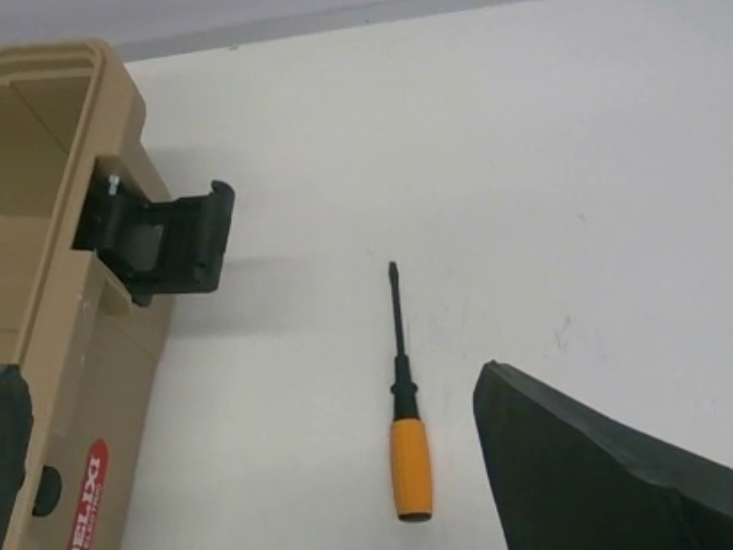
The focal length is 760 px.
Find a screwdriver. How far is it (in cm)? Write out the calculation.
Location: (408, 435)
Endpoints: (395, 264), (415, 523)
Size in the image = √((415 - 395)² + (523 - 264)²) = 260 px
True size ≈ 16.1 cm
Depth = focal length × true size / size in the image = 760 × 16.1 / 260 = 47.1 cm
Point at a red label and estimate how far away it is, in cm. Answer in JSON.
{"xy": [89, 493], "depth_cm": 40.9}
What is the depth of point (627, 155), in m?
0.484
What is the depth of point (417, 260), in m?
0.489
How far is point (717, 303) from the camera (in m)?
0.435
